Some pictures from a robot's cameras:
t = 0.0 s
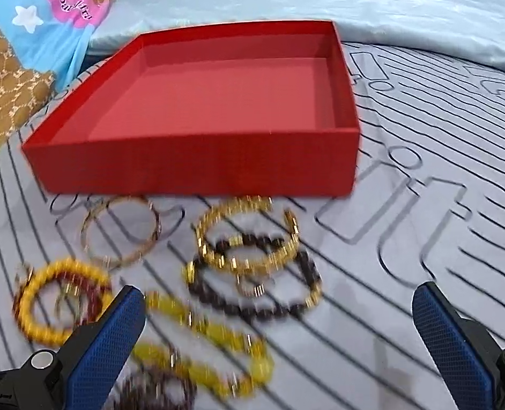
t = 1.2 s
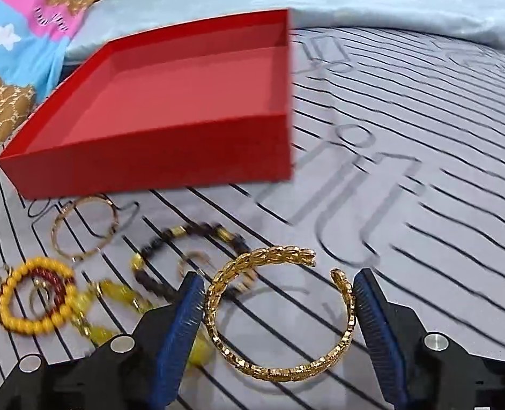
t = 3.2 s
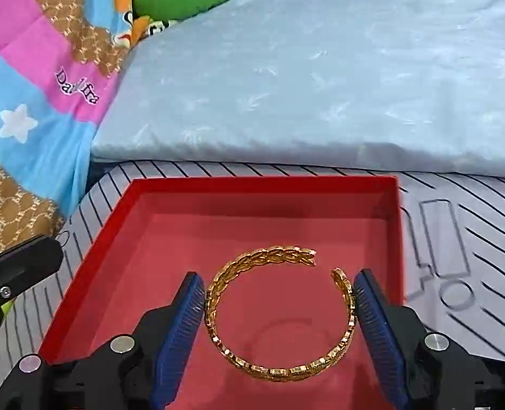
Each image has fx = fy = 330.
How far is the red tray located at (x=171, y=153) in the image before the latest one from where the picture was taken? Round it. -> ~20 cm
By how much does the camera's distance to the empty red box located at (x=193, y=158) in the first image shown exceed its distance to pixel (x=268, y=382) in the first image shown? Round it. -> ~5 cm
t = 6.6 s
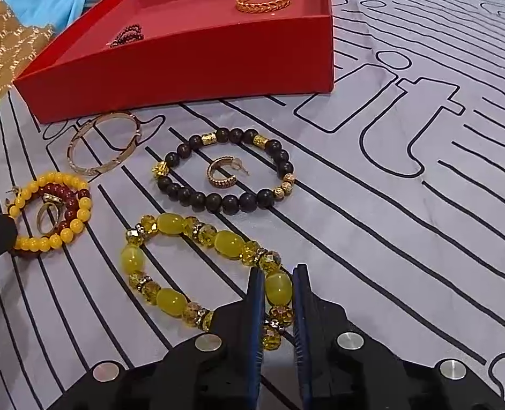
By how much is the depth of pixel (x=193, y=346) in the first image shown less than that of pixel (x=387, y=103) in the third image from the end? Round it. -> 10 cm
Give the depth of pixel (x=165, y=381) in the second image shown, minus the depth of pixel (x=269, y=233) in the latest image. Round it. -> -7 cm
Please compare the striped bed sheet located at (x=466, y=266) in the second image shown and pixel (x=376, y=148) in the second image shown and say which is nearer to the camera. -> the striped bed sheet located at (x=466, y=266) in the second image shown
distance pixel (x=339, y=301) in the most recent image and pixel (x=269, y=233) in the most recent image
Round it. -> ~4 cm
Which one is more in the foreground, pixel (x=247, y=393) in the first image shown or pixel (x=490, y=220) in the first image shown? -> pixel (x=247, y=393) in the first image shown
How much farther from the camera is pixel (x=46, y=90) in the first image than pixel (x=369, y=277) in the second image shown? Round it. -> 29 cm
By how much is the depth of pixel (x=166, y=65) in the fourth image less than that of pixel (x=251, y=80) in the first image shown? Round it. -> 15 cm
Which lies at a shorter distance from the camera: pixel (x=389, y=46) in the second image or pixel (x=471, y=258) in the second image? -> pixel (x=471, y=258) in the second image
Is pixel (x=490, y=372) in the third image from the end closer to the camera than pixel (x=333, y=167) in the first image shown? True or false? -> true
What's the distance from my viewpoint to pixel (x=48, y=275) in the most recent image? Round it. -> ~15 cm
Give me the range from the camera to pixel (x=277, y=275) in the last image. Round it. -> ~13 cm
